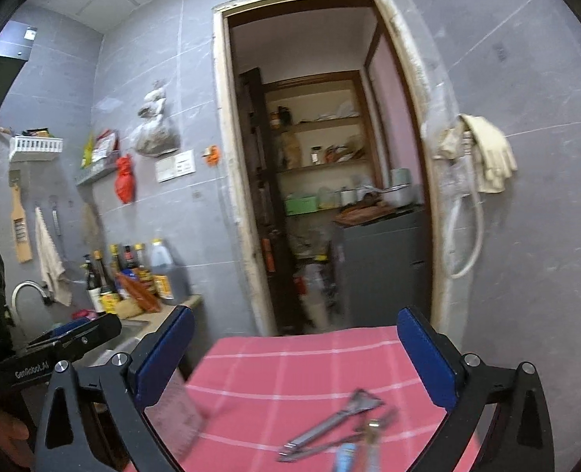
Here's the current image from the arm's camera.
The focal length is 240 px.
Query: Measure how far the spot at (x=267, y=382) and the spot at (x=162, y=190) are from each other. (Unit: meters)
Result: 0.773m
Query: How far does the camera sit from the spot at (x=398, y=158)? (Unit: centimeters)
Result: 151.0cm
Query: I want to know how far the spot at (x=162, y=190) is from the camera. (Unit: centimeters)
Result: 83.1cm
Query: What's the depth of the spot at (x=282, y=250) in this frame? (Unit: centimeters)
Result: 164.6cm
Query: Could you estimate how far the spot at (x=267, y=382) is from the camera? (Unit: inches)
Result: 15.3in
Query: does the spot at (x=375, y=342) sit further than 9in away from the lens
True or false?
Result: True
